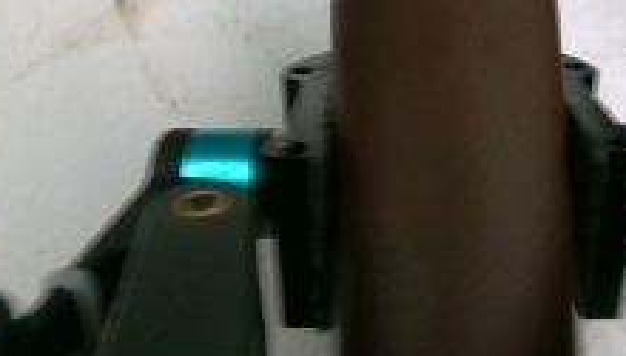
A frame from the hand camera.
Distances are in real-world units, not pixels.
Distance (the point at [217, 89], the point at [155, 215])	9.2 centimetres
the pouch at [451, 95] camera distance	8.5 centimetres
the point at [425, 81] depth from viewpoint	8.6 centimetres
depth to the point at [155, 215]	7.6 centimetres
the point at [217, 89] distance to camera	16.4 centimetres
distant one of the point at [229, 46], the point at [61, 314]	the point at [229, 46]
